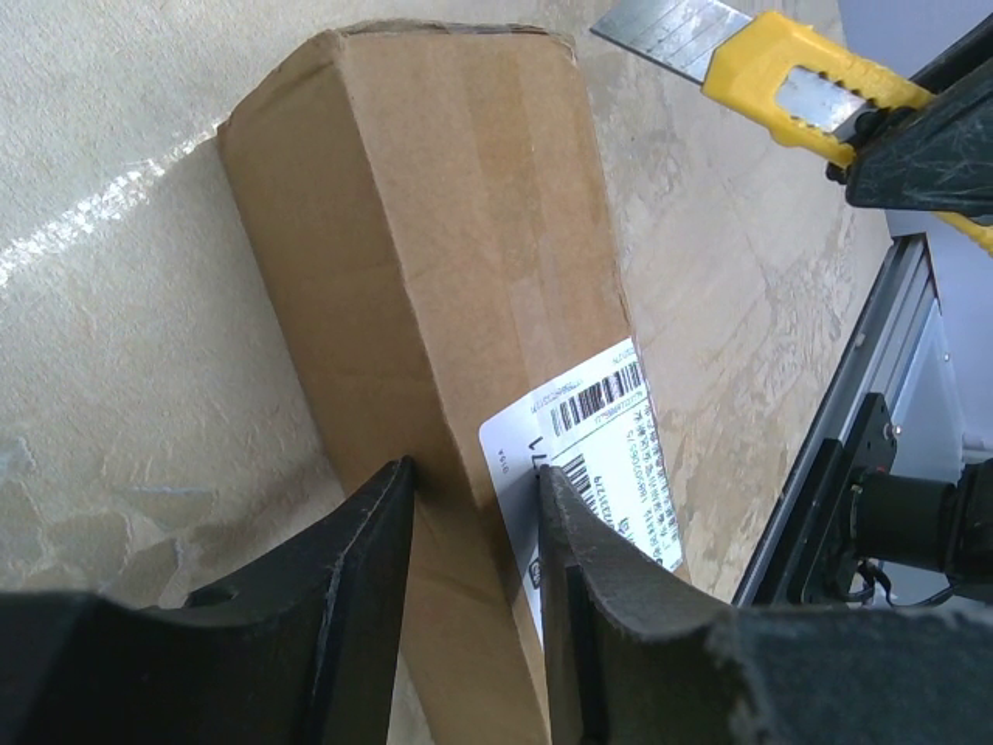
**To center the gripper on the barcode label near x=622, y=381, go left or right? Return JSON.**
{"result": "right"}

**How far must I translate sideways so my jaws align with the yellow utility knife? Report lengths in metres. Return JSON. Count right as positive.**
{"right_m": 0.074}

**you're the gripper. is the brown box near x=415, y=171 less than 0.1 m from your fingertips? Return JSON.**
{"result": true}

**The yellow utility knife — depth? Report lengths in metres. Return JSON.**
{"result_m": 0.146}

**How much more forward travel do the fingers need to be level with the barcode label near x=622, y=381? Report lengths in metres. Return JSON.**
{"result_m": 0.030}

